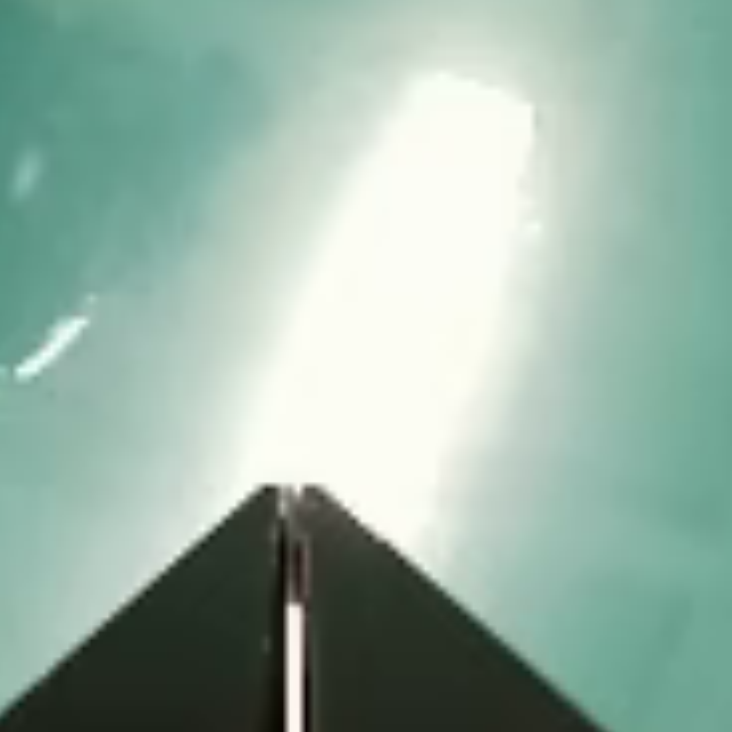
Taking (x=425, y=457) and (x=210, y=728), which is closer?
(x=210, y=728)

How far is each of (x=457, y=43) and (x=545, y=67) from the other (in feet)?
0.069

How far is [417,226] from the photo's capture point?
0.422 meters

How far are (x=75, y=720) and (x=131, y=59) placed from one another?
0.340 meters

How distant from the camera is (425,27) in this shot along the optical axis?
0.420m

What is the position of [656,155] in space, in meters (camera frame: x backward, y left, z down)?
(-0.405, -0.063, -0.046)

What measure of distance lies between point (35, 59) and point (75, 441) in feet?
0.315

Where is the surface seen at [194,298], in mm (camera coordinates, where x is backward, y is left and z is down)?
(-436, 41, -16)

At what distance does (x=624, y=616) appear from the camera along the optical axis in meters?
0.411

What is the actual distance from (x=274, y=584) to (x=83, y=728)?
1.21 inches

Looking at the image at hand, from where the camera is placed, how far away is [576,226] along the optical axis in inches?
16.17

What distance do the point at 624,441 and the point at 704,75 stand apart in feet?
0.268

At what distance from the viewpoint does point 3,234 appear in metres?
0.450

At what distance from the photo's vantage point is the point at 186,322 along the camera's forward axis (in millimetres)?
436

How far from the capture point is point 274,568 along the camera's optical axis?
0.148 metres

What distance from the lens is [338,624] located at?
0.136m

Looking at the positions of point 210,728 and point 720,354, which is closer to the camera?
point 210,728

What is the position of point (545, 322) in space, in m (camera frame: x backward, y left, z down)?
(-0.414, -0.040, -0.010)

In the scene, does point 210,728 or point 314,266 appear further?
point 314,266

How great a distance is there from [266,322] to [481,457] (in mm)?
59

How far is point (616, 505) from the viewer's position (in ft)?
1.347
